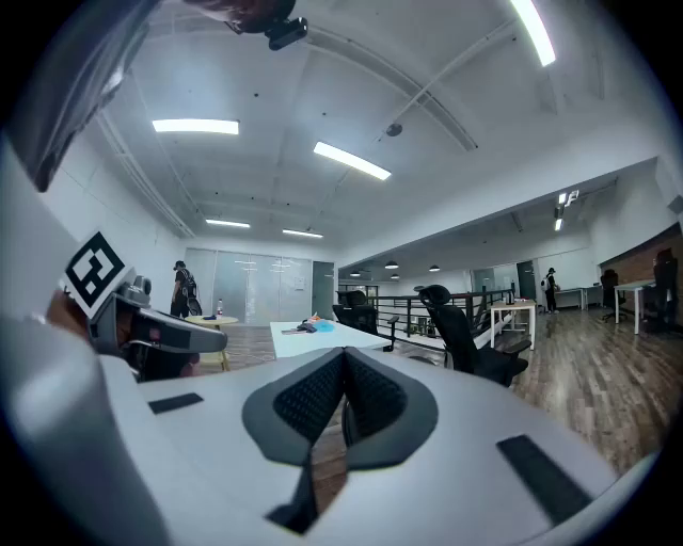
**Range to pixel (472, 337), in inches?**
~30.8 inches.

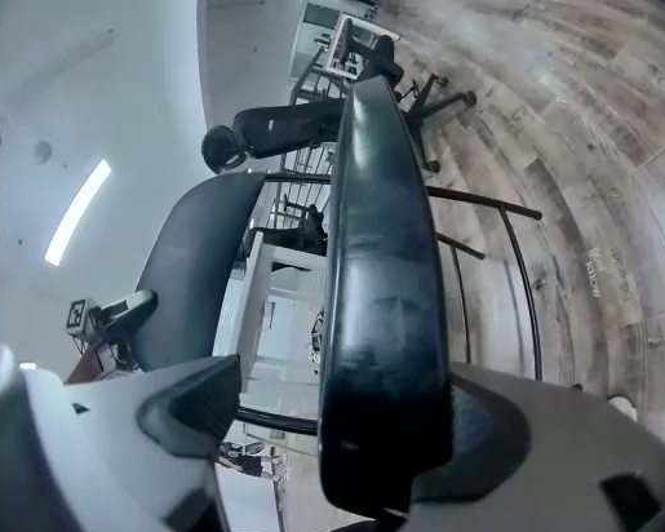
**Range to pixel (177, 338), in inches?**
~9.5 inches.

